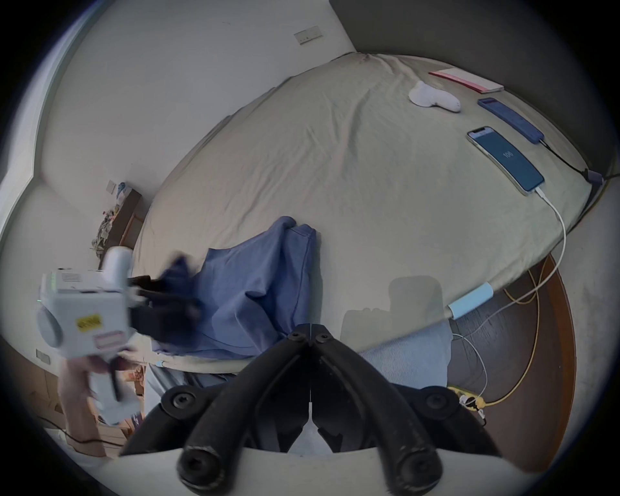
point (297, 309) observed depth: 0.19 metres
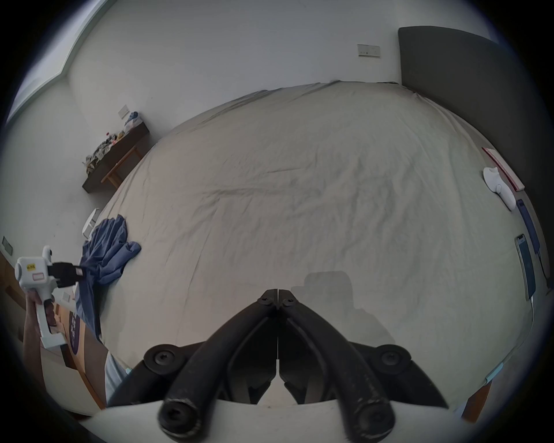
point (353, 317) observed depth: 0.15 metres
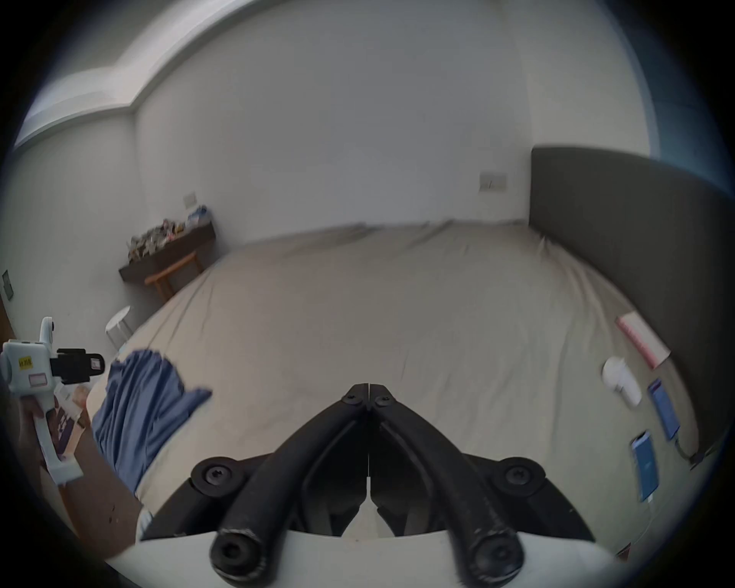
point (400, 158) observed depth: 1.03 metres
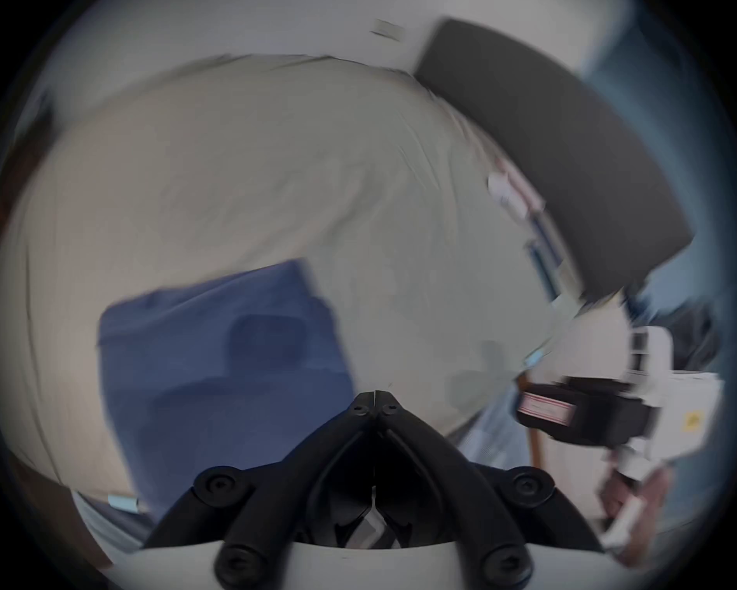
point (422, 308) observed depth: 0.31 metres
